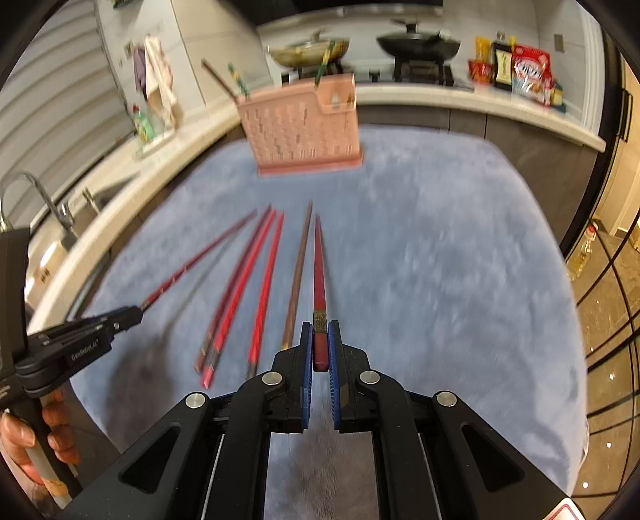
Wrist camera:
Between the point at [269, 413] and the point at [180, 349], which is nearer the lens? the point at [269, 413]
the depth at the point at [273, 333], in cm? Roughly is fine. 22 centimetres
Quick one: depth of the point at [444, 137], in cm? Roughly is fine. 42 centimetres
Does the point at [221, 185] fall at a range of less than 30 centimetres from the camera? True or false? false
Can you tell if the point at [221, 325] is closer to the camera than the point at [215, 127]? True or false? true
